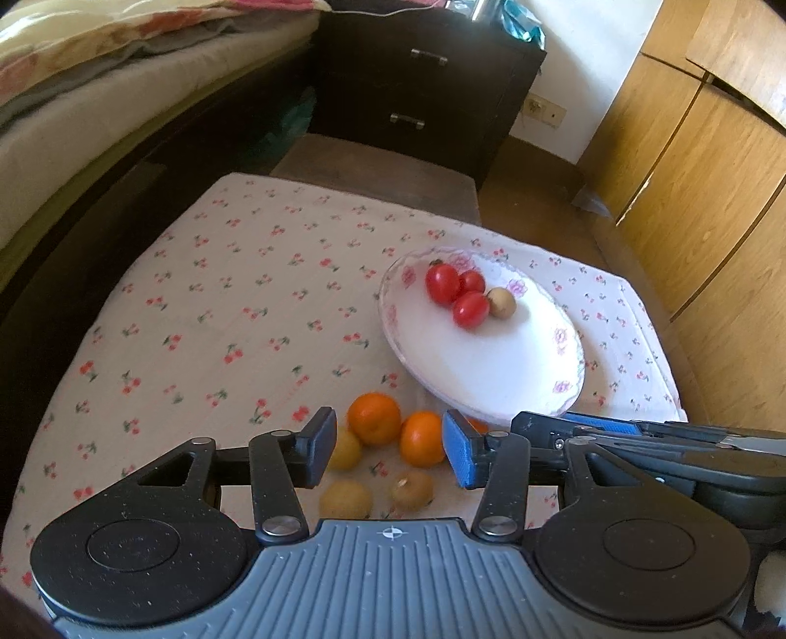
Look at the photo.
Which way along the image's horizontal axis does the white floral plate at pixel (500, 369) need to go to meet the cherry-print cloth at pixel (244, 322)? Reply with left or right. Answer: Left.
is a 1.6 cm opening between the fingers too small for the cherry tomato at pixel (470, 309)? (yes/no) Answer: Yes.
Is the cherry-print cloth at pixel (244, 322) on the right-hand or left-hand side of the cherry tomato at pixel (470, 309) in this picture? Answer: Left.
